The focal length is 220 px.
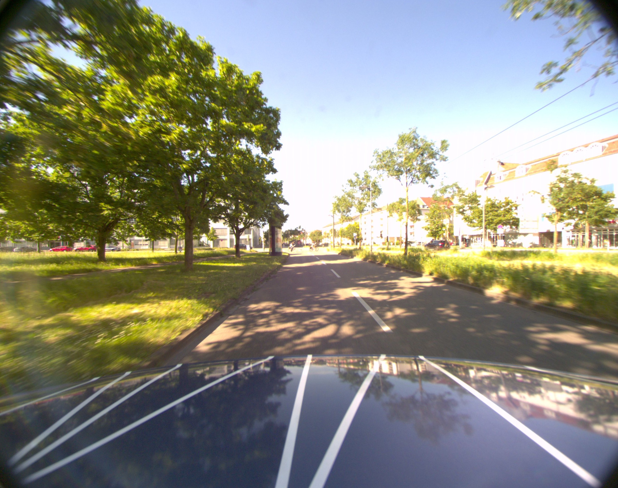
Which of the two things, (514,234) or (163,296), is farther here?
(514,234)

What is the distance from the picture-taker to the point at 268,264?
1533 cm

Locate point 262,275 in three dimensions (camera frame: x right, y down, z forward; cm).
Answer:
(-234, 142, 1070)

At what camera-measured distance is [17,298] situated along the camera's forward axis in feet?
15.2

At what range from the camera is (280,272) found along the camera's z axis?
12859mm

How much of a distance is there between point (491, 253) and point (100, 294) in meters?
22.8

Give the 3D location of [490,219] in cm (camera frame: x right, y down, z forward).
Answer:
(2925, -442, 3521)

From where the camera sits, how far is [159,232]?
19.1m

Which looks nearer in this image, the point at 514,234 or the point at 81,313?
the point at 81,313

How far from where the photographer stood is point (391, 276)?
10151 millimetres

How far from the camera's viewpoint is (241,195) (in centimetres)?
795

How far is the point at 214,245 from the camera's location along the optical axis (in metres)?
70.3

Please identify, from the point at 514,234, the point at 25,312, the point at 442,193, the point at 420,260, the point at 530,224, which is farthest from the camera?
the point at 514,234

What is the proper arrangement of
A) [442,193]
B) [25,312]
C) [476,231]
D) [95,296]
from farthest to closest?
[476,231], [442,193], [95,296], [25,312]

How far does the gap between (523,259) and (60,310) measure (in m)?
21.2

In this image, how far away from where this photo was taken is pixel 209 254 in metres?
23.8

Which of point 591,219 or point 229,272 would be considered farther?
point 591,219

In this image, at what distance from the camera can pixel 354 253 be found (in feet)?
72.3

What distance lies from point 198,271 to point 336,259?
1261 cm

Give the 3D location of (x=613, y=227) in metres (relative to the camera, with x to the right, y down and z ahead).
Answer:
(43.66, -2.75, 31.23)

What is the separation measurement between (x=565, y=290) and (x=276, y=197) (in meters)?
18.6

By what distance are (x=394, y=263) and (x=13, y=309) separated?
13132 mm

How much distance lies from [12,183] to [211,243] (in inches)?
2403
